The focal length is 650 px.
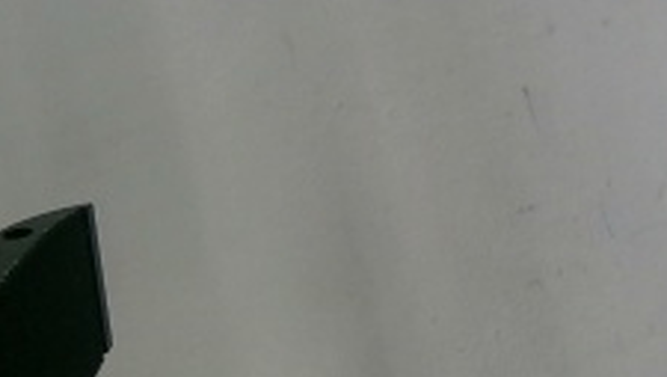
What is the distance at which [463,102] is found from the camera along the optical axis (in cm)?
24.3

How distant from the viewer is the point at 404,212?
238mm

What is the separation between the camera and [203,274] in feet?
0.763

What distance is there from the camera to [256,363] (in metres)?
0.230

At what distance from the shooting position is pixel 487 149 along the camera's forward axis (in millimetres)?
241

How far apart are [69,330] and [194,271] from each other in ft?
0.471

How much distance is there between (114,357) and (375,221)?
0.105 meters

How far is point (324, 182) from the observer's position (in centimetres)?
23.8

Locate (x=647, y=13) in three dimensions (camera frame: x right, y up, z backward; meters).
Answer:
(0.123, 0.068, -0.249)

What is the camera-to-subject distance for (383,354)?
0.231 meters

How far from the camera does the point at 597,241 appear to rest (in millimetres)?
239

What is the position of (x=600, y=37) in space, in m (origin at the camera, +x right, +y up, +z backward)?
(0.103, 0.058, -0.248)

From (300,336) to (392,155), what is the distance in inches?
2.91

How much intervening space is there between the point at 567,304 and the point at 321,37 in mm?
135

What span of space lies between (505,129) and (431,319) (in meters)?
0.076

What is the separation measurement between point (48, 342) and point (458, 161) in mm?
180

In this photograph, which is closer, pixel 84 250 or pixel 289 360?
pixel 84 250

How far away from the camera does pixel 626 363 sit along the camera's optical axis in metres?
0.234

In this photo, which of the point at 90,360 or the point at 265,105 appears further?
the point at 265,105

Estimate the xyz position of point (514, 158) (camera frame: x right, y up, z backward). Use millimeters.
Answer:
(68, 11, -241)

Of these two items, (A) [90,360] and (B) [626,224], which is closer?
(A) [90,360]
